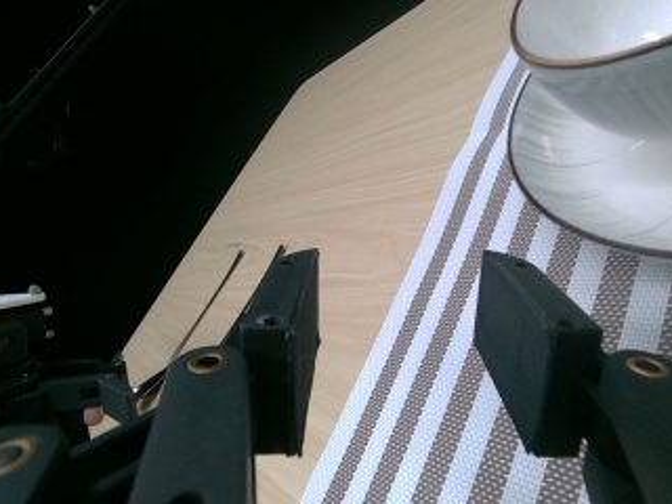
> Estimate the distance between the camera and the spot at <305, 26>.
55.5 inches or so.
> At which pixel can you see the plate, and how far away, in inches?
<647, 194>, 5.9 inches
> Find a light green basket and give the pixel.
I'd need a view that shows the light green basket, and this one doesn't.
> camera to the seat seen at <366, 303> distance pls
I don't see the seat anywhere in the frame.
